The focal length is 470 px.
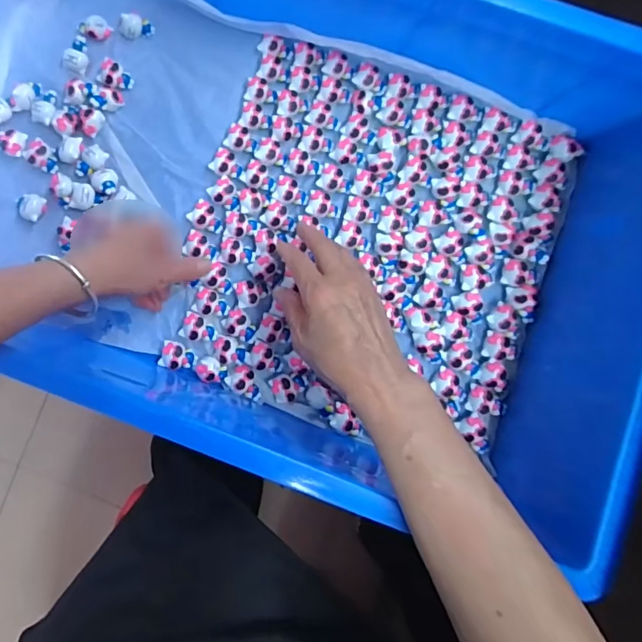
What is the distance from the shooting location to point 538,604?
0.978 feet

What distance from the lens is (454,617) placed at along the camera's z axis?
32.3 cm

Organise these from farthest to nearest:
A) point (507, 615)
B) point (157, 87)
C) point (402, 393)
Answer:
point (157, 87)
point (402, 393)
point (507, 615)

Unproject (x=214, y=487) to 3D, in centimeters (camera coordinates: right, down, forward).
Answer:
(-11.0, 16.1, 49.0)

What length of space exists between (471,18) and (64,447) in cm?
94.9

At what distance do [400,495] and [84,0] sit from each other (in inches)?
20.77

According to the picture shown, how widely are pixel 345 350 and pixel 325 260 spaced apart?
7.6 centimetres

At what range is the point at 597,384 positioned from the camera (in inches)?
19.52

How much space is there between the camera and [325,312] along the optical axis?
1.160ft

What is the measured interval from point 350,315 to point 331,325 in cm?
1.5

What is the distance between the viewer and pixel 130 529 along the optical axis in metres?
0.444

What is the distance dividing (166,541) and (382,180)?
1.312ft

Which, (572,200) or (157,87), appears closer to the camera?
(157,87)

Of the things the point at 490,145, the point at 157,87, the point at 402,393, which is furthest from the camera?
the point at 490,145

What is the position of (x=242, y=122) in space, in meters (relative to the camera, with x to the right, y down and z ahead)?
(-0.078, -0.199, 0.439)

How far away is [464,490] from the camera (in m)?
0.322

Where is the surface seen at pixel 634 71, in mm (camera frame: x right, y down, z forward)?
(270, -224, 447)

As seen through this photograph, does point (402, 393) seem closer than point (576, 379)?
Yes

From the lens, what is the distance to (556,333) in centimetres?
53.4

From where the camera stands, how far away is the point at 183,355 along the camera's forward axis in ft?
1.450

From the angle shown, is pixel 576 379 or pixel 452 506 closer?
pixel 452 506

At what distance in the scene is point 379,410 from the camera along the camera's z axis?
13.30 inches
